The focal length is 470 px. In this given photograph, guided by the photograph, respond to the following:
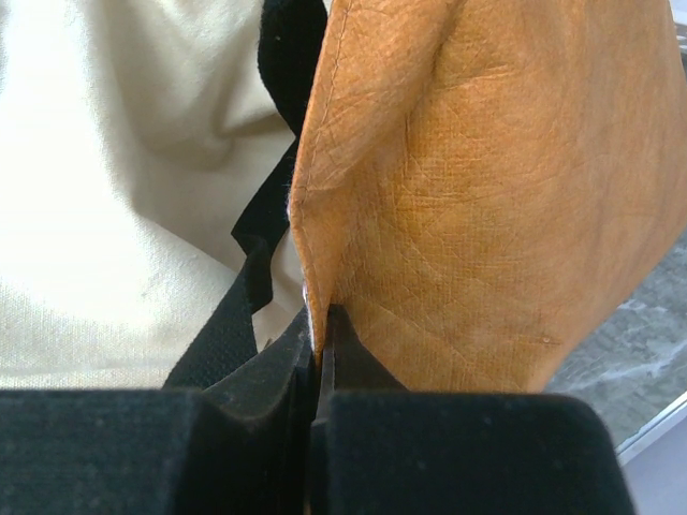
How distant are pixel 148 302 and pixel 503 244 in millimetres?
162

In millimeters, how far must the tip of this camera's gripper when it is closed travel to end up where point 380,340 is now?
20

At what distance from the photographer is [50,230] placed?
229 mm

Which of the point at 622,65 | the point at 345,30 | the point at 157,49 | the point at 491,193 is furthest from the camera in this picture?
the point at 157,49

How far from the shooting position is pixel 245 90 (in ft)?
0.867

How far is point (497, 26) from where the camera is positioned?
12.4cm

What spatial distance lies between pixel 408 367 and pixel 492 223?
0.054 metres

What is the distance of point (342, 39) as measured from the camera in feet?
0.333

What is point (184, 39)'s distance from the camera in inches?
9.97

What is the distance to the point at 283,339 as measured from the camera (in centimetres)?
10.9

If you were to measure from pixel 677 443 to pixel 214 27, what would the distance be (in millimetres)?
451

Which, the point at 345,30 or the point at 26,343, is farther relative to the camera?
the point at 26,343

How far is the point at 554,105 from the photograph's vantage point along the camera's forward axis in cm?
13.9

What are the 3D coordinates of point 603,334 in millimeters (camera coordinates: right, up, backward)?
(194, -57, -345)

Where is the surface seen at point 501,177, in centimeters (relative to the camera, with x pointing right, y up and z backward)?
(4.7, 2.4, -13.8)

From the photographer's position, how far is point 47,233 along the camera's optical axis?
8.98 inches

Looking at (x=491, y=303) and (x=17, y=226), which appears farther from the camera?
(x=17, y=226)

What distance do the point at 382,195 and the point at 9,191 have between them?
0.200m

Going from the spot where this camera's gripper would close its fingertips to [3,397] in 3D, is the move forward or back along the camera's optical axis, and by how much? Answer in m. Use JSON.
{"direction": "back", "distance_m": 0.116}

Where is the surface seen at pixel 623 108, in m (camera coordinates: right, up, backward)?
(0.101, 0.054, -0.167)

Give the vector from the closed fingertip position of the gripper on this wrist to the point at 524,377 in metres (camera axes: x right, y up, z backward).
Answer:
(0.074, -0.027, -0.026)

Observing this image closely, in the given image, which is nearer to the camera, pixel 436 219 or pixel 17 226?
pixel 436 219

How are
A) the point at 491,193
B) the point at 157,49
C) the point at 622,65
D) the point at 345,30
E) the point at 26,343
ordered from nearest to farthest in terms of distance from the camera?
the point at 345,30
the point at 491,193
the point at 622,65
the point at 26,343
the point at 157,49

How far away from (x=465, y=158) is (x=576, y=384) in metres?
0.294

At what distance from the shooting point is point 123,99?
24.7 cm

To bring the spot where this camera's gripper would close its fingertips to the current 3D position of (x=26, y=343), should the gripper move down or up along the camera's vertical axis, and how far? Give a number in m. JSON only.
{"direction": "down", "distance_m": 0.022}

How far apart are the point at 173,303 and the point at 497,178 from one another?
0.514 feet
